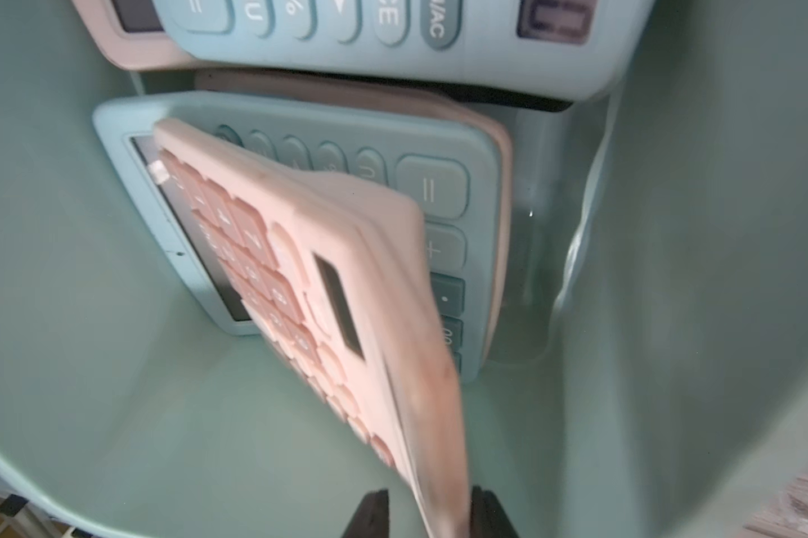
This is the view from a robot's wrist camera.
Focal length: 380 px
Dragging the mouse pointer from the light blue calculator at (523,27) to the pale pink-white plastic calculator at (317,238) in this image, which way would it move, left or right?
A: left
B: right
=> A
Would the left-right distance between the light blue calculator at (523,27) and the pale pink-white plastic calculator at (317,238) start shrinking if the light blue calculator at (523,27) rolled toward the left of the picture?
A: yes
B: no
=> A
